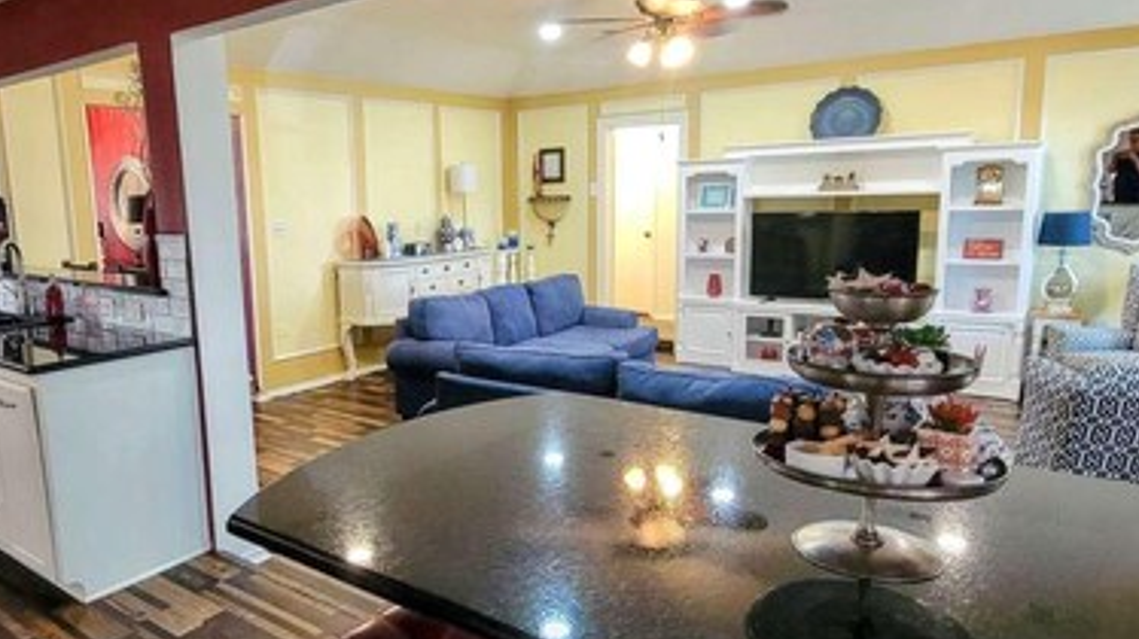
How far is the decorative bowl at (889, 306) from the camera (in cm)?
110.0
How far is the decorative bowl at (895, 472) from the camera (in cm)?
96.8
